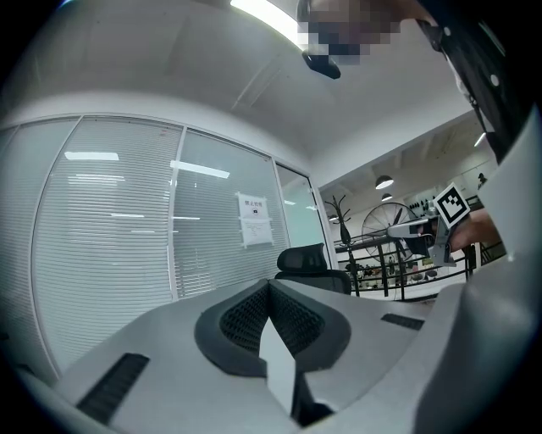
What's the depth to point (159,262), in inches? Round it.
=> 23 in
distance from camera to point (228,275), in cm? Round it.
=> 84 cm
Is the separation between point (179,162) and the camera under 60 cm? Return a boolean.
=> False
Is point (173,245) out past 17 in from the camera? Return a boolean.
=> True
